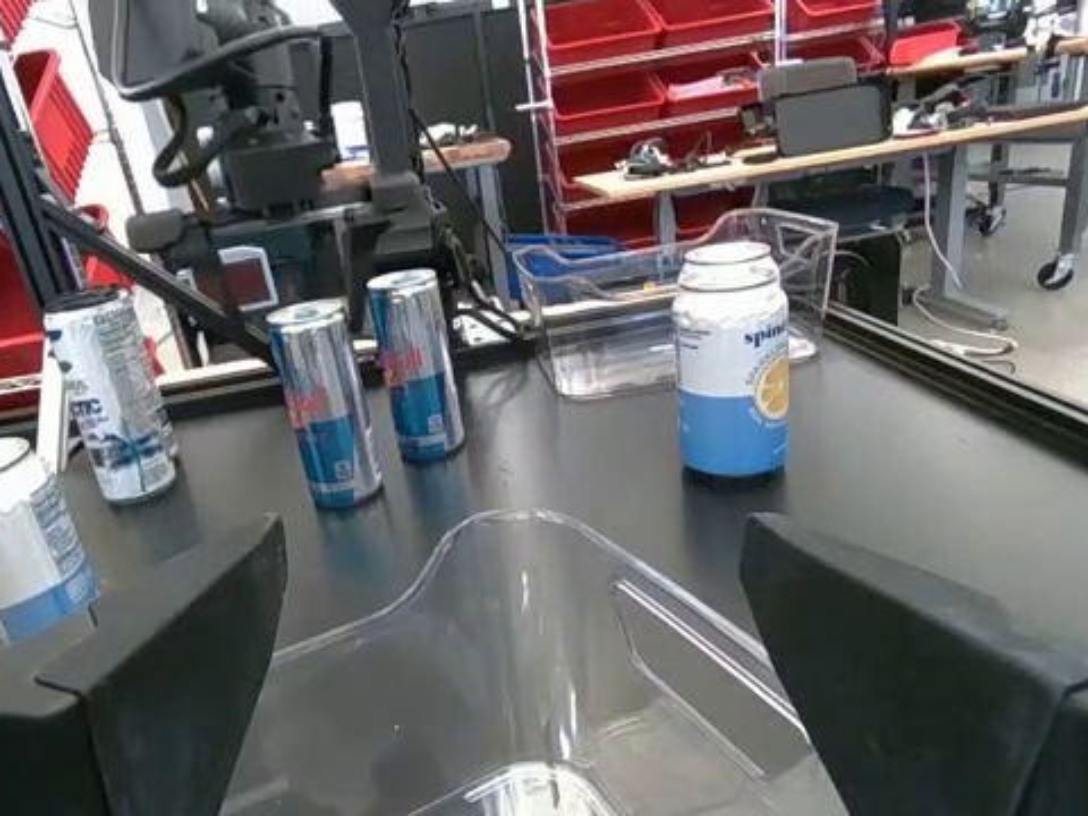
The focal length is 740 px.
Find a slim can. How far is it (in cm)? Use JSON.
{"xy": [411, 332], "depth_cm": 53.3}
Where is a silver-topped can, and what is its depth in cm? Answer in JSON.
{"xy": [94, 329], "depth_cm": 55.7}
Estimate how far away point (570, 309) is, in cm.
62.5
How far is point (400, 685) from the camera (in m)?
0.34
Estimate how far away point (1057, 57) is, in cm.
239.7
